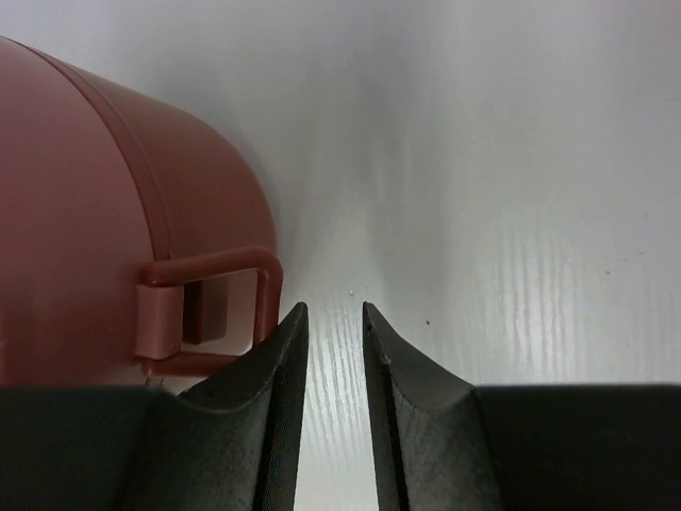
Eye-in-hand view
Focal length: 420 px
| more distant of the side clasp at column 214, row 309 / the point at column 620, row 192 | the point at column 620, row 192 |
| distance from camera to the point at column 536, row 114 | 0.167m |
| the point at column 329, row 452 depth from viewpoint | 0.207m |
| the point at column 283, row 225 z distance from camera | 0.201m |
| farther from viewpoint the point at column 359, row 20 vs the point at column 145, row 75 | the point at column 145, row 75 |
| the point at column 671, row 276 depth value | 0.160m |
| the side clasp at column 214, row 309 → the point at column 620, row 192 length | 0.158m |
